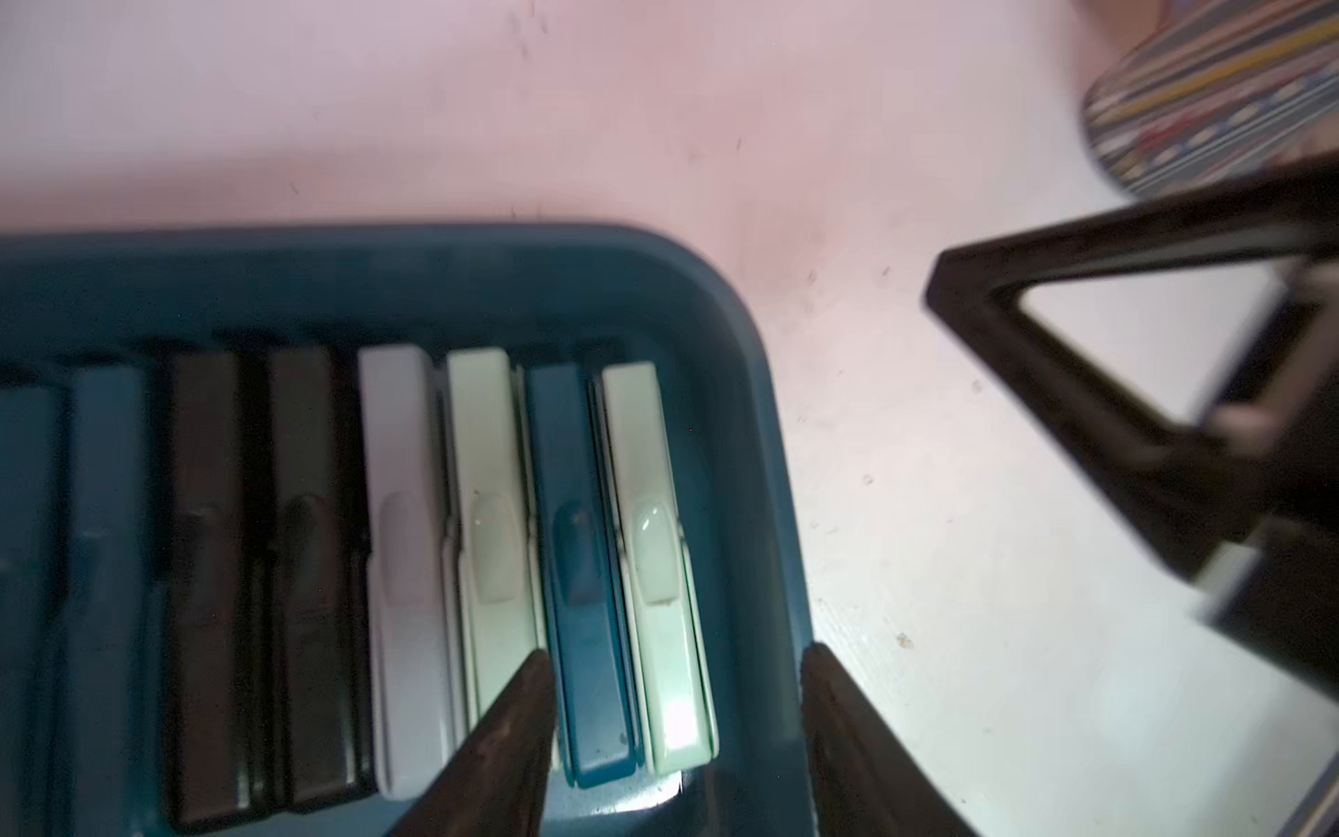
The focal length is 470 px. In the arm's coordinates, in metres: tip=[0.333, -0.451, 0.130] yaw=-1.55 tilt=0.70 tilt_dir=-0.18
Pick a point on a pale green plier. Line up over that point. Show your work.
Pale green plier: at (657, 566)
Where the gripper would land: (634, 608)
Gap right in the image ~ 0.008 m
Gap up in the image ~ 0.014 m
Image right, in the arm's axes = (cos(yaw), sin(yaw)) = (cos(-1.55), sin(-1.55)) = (0.021, -1.000)
Image up, in the arm's axes = (-sin(yaw), cos(yaw)) = (1.000, 0.021)
Move = gap right * image right + gap up * image up = 0.008 * (0.021, -1.000) + 0.014 * (1.000, 0.021) = (0.014, -0.008) m
Target = tip + move = (0.333, -0.451) + (0.014, -0.008) = (0.347, -0.459) m
Length of the move = sqrt(0.014**2 + (-0.008)**2) = 0.016 m
Lined up to begin with (within 0.02 m)? 0.016 < 0.02, so yes
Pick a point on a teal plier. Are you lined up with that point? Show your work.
Teal plier: at (580, 580)
Where the gripper would land: (634, 608)
Gap right in the image ~ -0.020 m
Gap up in the image ~ 0.009 m
Image right, in the arm's axes = (cos(yaw), sin(yaw)) = (cos(-1.55), sin(-1.55)) = (0.021, -1.000)
Image up, in the arm's axes = (-sin(yaw), cos(yaw)) = (1.000, 0.021)
Move = gap right * image right + gap up * image up = -0.020 * (0.021, -1.000) + 0.009 * (1.000, 0.021) = (0.009, 0.020) m
Target = tip + move = (0.333, -0.451) + (0.009, 0.020) = (0.342, -0.431) m
Length of the move = sqrt(0.009**2 + 0.020**2) = 0.022 m
Lined up (within 0.02 m)? 0.022 >= 0.02, so no
